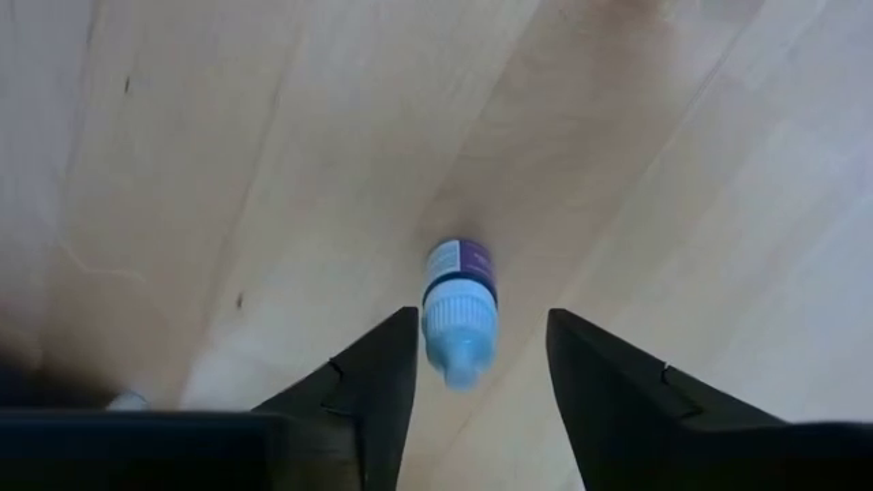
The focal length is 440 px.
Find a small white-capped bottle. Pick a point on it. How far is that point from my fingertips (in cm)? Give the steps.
Where the fingertips would meet: pixel (481, 327), depth: about 11.0 cm
Small white-capped bottle: pixel (459, 322), depth: about 9.7 cm
Forward = object depth - fingertip depth = 9.7 - 11.0 = -1.3 cm
Right of the fingertips: about -0.6 cm
Down from the fingertips: about -0.3 cm
Straight-line distance = sqrt(forward^2 + right^2 + down^2) = sqrt((-1.3)^2 + (-0.6)^2 + (-0.3)^2) = 1.5 cm
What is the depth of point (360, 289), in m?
0.13
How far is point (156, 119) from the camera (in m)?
0.11
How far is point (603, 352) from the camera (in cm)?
8.0
